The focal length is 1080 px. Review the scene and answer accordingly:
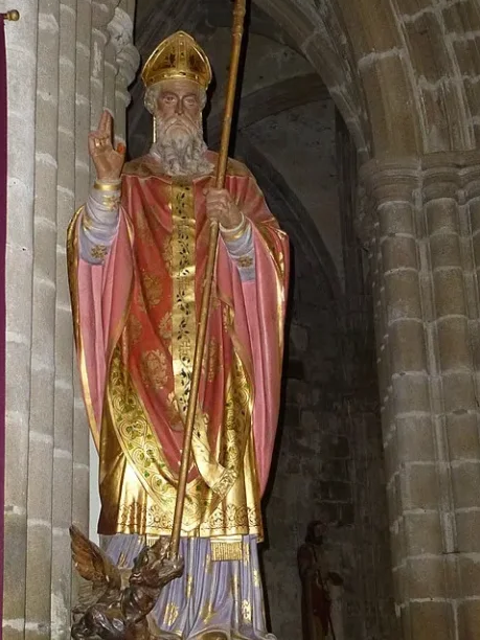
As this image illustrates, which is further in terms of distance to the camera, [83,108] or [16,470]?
[83,108]

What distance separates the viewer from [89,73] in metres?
4.79

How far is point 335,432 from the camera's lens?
14225 millimetres

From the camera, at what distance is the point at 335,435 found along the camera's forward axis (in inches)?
559

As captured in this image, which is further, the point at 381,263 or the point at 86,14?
the point at 381,263

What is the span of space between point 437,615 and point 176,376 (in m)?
3.60

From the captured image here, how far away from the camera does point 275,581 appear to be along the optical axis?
43.4 ft

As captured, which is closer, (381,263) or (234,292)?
(234,292)

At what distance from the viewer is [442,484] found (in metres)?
7.04

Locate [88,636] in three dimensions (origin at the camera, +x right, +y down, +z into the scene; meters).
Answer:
(-0.49, 1.02, 3.44)

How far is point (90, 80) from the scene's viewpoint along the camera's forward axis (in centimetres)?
481

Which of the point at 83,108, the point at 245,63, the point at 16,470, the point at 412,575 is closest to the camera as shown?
the point at 16,470

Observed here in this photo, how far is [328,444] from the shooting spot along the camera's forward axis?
14.1 metres

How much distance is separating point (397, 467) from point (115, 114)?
317cm

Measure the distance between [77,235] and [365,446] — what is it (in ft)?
34.2

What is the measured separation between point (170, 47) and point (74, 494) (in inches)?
70.2

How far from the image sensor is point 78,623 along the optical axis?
11.4 ft

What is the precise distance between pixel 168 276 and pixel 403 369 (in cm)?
358

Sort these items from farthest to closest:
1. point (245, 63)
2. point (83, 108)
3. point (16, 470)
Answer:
point (245, 63)
point (83, 108)
point (16, 470)

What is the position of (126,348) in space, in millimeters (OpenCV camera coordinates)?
(-416, 105, 3936)

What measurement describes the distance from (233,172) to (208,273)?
64cm

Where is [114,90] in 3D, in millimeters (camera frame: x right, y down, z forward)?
(-623, -1138, 5367)

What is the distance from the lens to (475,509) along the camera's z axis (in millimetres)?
6909
